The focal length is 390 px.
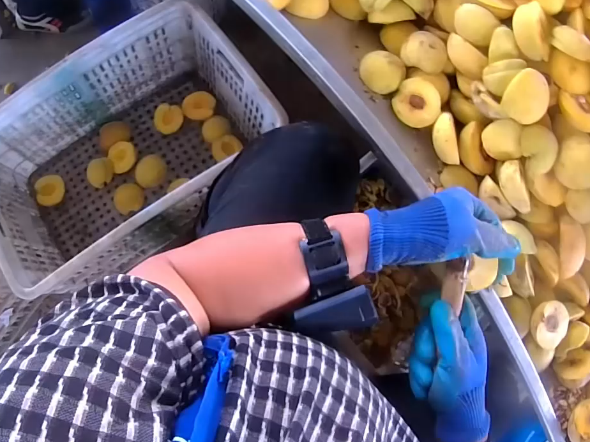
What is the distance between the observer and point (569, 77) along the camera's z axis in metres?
0.375

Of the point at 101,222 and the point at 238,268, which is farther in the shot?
the point at 101,222

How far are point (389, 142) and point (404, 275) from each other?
17.61 inches

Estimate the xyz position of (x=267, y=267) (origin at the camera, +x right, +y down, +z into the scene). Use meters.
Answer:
(-0.022, 0.039, 0.326)

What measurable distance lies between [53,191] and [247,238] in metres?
0.660

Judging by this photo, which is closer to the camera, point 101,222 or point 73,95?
point 73,95

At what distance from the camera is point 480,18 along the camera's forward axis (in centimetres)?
40.8

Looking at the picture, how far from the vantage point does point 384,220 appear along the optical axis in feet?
1.107

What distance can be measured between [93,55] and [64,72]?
6.3 centimetres

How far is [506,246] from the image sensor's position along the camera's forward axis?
321 mm

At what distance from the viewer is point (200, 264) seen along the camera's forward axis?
31.9cm

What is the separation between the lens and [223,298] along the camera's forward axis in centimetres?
32.0

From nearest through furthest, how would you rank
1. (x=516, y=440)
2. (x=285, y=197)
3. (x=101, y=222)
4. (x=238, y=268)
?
1. (x=238, y=268)
2. (x=285, y=197)
3. (x=516, y=440)
4. (x=101, y=222)

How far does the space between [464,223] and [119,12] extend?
992 mm

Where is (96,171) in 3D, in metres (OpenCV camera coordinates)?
(-0.434, -0.117, 0.786)

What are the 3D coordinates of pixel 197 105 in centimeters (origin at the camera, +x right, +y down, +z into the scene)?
(-21.3, -26.3, 83.6)

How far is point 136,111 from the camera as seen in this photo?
2.815 ft

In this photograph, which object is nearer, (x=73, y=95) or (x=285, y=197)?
(x=285, y=197)

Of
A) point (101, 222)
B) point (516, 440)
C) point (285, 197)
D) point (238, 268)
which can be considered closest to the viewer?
point (238, 268)

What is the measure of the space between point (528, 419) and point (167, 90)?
106.5 cm

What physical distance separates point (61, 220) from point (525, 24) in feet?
3.071

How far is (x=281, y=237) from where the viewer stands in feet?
1.089

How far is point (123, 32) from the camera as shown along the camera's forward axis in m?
0.622
